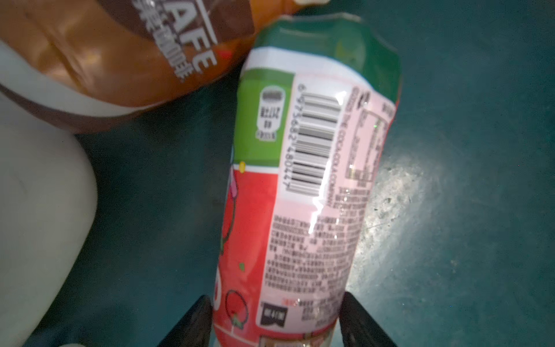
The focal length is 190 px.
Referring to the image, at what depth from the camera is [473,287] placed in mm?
124

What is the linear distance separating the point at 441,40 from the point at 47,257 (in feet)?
0.717

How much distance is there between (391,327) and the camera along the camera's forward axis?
13.2 cm

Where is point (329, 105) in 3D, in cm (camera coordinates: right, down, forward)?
(1.8, -2.6, 6.3)

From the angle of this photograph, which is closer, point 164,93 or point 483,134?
point 164,93

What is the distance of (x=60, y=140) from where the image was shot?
107 millimetres

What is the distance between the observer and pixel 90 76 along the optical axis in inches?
2.67

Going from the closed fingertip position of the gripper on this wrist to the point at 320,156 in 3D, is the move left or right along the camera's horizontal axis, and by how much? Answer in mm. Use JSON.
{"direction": "right", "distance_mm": 17}

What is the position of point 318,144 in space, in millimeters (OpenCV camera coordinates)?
(15, -14, 66)

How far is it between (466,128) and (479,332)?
12.5 centimetres

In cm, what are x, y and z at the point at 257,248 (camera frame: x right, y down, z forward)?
(-0.6, 2.1, 7.3)

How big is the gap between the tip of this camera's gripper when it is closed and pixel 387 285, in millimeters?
84

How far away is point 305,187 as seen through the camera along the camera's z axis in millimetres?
68

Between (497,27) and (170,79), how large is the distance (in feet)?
0.548

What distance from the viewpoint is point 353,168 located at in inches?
2.76

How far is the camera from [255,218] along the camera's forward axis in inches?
2.84

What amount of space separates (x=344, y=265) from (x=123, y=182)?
143 millimetres

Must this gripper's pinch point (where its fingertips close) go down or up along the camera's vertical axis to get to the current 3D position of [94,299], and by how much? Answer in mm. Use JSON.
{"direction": "down", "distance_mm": 25}

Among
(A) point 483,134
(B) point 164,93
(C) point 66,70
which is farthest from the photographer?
(A) point 483,134

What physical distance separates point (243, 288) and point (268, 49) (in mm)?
82

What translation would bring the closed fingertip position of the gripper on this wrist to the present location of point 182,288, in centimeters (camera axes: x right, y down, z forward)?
(-6.4, 1.4, 4.4)

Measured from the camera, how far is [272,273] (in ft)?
0.238

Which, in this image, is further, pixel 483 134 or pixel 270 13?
pixel 483 134

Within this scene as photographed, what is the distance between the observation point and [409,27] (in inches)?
4.14

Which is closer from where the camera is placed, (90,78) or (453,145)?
(90,78)

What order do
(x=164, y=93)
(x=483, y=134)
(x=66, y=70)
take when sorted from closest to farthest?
(x=66, y=70), (x=164, y=93), (x=483, y=134)

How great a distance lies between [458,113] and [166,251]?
19.9 centimetres
